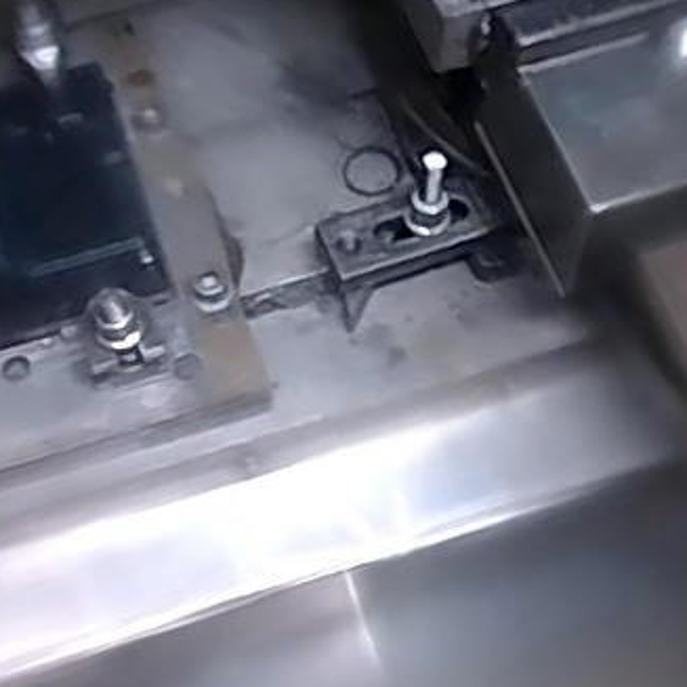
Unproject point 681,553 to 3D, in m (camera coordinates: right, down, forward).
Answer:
(0.295, 0.183, 1.031)

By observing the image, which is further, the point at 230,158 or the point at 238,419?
the point at 230,158

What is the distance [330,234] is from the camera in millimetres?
796

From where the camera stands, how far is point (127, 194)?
81.5 cm

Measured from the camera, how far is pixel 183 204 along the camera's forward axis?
834mm

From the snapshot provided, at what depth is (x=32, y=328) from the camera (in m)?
0.78

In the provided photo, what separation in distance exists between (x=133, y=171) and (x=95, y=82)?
0.09 meters

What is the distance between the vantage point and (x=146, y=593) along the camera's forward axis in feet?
2.79

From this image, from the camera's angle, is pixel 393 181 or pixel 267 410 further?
pixel 393 181

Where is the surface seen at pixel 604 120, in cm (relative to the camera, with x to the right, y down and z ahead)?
(14.8, -12.7, 67.7)

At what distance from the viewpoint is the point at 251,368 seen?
78.0cm

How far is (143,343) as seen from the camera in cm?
74.2

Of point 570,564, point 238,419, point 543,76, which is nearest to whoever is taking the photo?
point 543,76

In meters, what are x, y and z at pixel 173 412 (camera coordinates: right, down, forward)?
(-0.110, 0.045, 0.754)

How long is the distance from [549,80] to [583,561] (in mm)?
514

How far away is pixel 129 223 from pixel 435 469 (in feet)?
0.93

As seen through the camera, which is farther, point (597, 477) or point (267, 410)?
point (597, 477)

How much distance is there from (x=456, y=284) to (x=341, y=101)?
0.637 ft

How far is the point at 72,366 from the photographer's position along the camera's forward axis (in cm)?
76.7

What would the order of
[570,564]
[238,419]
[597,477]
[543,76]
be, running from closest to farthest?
[543,76] → [238,419] → [597,477] → [570,564]

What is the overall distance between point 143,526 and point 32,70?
0.34m

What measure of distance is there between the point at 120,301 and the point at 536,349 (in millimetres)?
287

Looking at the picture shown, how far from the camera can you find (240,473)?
80.7cm
